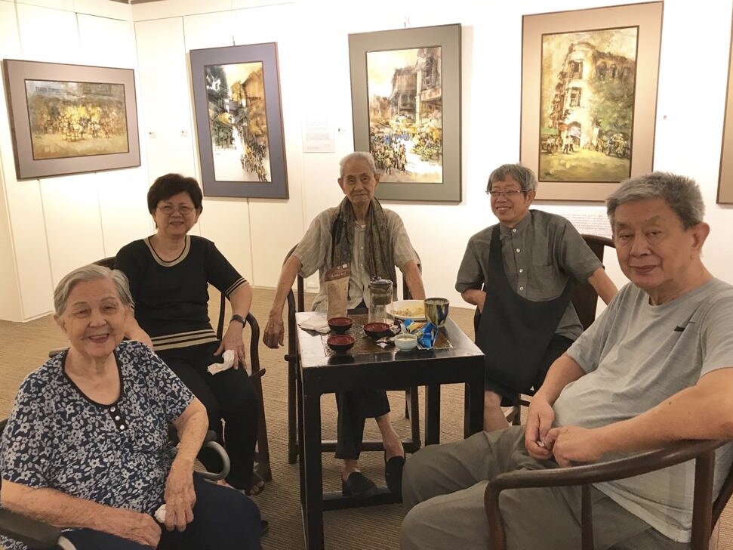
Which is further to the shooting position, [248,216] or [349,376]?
[248,216]

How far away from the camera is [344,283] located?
7.07 ft

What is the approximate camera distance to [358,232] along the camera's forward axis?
2.70 metres

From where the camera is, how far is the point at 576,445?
143 centimetres

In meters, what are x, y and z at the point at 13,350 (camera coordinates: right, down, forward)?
(-2.51, 0.54, 4.34)

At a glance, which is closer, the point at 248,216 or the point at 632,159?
the point at 632,159

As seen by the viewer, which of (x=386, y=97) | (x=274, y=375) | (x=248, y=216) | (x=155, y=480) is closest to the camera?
(x=155, y=480)

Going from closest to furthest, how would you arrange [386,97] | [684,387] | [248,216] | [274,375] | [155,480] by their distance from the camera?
1. [684,387]
2. [155,480]
3. [274,375]
4. [386,97]
5. [248,216]

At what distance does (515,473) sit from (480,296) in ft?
4.10

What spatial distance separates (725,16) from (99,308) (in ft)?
12.8

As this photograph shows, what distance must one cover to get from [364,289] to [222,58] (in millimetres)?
3541

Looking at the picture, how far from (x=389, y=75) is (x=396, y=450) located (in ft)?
10.3

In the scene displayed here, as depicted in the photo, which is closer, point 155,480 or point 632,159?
point 155,480

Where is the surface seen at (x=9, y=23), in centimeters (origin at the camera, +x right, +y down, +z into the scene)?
(-273, -193, 468)

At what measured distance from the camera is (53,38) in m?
5.03

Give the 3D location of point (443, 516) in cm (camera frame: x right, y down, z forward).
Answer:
(19, 58, 148)

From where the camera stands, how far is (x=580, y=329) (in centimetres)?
240

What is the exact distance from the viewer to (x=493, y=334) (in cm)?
239

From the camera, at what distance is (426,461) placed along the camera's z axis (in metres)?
1.76

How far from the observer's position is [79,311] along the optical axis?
159 centimetres

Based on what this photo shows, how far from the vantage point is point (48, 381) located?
150 centimetres

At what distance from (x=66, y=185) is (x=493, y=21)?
371 centimetres

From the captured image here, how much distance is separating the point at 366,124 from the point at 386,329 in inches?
124
